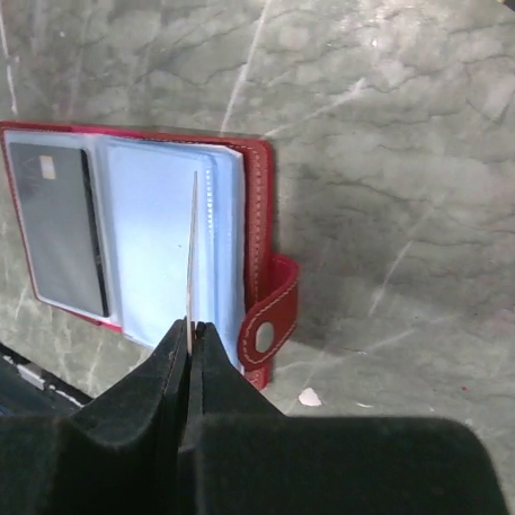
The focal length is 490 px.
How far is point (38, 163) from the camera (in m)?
0.23
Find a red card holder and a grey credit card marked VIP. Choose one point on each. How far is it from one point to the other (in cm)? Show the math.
Red card holder: pixel (272, 271), depth ≈ 18.4 cm
Grey credit card marked VIP: pixel (53, 179), depth ≈ 23.2 cm
Offset in the image plane ≈ 10.7 cm
Depth offset = 23.2 - 18.4 = 4.8 cm
Total distance = sqrt(offset in the image plane^2 + depth offset^2) = sqrt(10.7^2 + 4.8^2) = 11.7 cm
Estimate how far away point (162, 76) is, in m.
0.18
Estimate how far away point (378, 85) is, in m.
0.14
